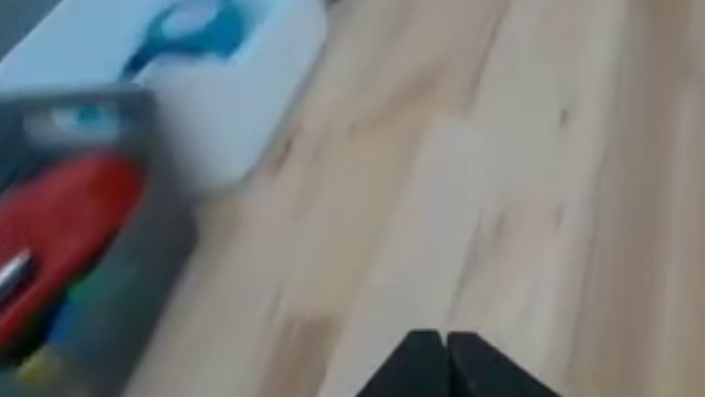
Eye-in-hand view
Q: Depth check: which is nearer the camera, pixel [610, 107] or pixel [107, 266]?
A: That's pixel [107, 266].
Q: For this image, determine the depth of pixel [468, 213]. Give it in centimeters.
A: Estimated at 39.7 cm.
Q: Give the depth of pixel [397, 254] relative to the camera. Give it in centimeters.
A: About 38.8 cm from the camera.
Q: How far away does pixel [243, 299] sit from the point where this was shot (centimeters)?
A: 39.2 cm or so.
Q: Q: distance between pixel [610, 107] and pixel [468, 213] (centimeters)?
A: I get 10.2 cm.
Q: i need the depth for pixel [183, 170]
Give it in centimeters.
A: That's 44.7 cm.
